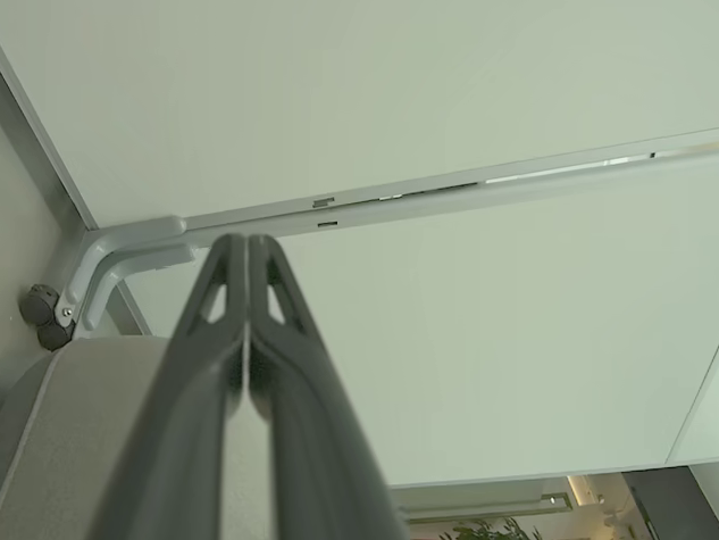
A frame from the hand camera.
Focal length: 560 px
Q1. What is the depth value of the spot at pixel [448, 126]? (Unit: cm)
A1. approx. 86.4 cm

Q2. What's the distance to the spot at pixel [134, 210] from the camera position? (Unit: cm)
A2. approx. 90.1 cm

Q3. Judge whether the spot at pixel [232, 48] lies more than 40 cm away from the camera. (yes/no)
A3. yes

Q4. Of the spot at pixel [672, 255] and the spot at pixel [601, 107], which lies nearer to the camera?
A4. the spot at pixel [601, 107]

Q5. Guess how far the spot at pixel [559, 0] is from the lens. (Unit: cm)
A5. approx. 74.8 cm

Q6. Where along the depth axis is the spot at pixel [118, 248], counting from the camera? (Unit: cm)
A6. approx. 93.0 cm

